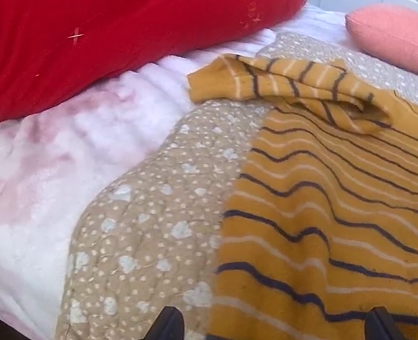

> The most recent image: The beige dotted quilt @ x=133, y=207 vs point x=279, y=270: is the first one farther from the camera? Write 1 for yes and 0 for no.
1
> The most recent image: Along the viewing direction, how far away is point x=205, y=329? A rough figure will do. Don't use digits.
Sixteen centimetres.
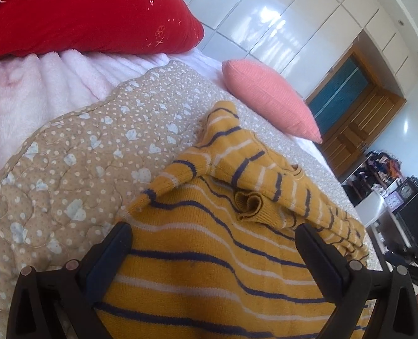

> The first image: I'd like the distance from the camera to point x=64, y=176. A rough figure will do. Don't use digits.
Twenty-five centimetres.
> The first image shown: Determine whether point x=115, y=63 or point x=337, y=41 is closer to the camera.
Point x=115, y=63.
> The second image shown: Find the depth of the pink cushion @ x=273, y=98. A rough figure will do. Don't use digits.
Fifty-six centimetres.
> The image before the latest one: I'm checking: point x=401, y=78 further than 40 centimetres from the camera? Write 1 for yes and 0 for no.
1
